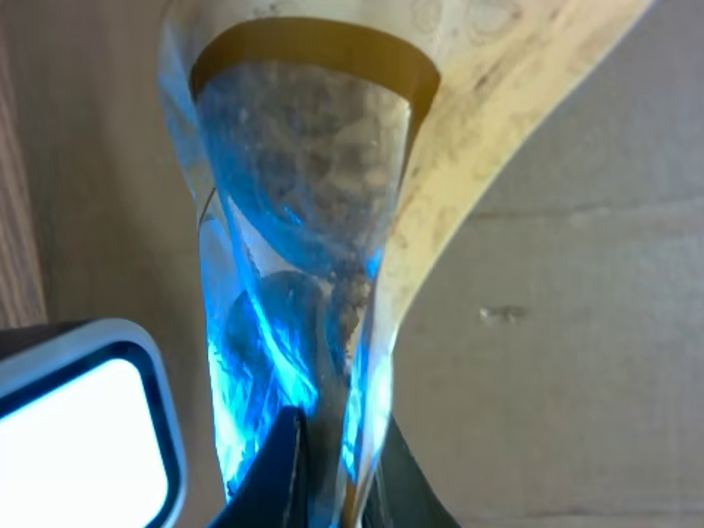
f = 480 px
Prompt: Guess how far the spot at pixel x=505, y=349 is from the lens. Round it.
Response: About 0.22 m.

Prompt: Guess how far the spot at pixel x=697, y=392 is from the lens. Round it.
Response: About 0.22 m.

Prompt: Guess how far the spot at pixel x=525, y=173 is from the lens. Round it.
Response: About 0.22 m.

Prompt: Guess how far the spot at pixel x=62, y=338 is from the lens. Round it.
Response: About 0.14 m.

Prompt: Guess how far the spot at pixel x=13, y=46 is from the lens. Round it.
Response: About 0.23 m.

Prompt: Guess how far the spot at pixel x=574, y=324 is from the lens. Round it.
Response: About 0.22 m.

